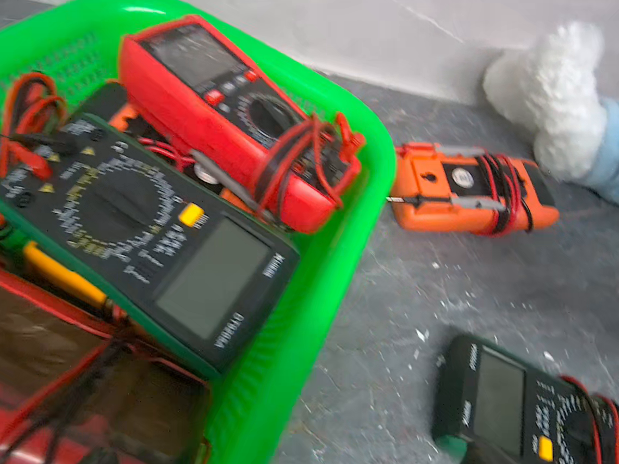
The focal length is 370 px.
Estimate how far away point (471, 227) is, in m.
0.363
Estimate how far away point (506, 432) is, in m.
0.251
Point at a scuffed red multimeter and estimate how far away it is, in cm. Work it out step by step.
Position in the image: (199, 90)
Edge pixels: (124, 39), (344, 191)
Size in pixels = √((344 − 124)² + (191 − 39)²) = 267 px
Physical size ≈ 17.0 cm
Depth = focal length × physical size / size in pixels = 370 × 17.0 / 267 = 23.6 cm
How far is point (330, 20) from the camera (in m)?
0.461
